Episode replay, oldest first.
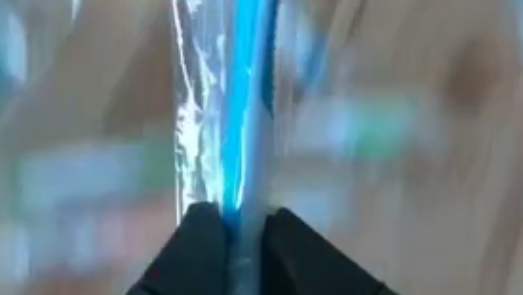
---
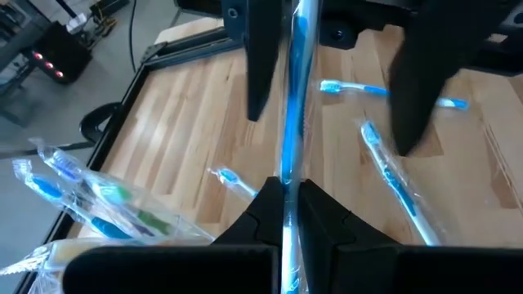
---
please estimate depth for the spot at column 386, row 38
~42.6cm
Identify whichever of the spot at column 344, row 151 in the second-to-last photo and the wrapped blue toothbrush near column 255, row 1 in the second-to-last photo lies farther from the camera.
the spot at column 344, row 151 in the second-to-last photo
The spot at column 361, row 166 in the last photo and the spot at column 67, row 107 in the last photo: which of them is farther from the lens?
the spot at column 67, row 107 in the last photo
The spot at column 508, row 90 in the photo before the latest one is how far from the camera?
~28.4cm
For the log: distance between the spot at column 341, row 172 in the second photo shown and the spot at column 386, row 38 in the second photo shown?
~25.5cm
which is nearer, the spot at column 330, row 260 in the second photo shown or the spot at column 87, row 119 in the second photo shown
the spot at column 330, row 260 in the second photo shown
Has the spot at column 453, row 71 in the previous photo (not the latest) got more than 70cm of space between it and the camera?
no
